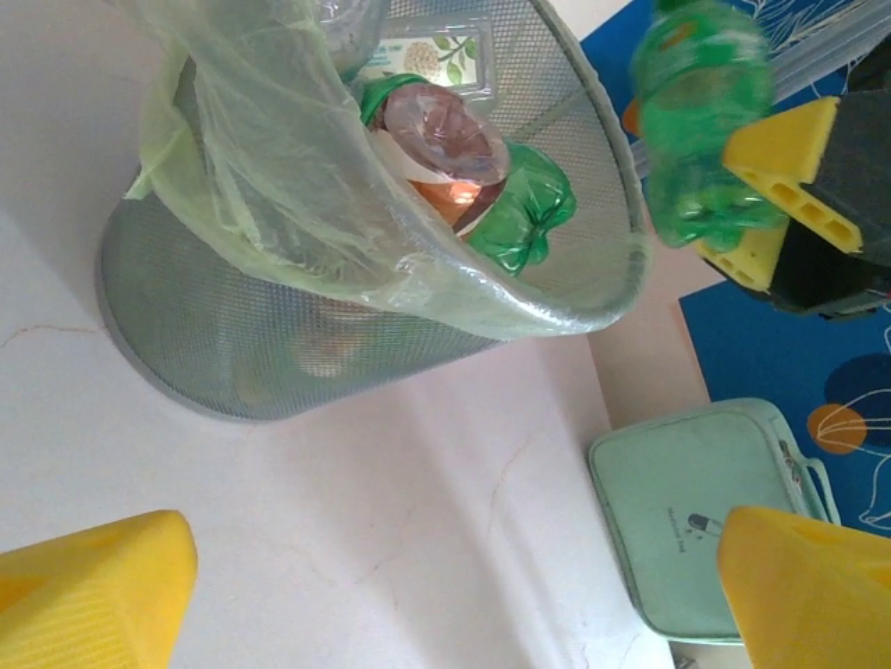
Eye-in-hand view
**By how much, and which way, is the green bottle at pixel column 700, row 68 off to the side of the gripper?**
For the green bottle at pixel column 700, row 68: 11.5 centimetres right.

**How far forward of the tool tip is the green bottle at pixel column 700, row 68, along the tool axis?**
The green bottle at pixel column 700, row 68 is 21.2 centimetres ahead.

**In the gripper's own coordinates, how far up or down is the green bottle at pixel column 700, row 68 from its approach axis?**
Moving 7.4 centimetres up aligns it.

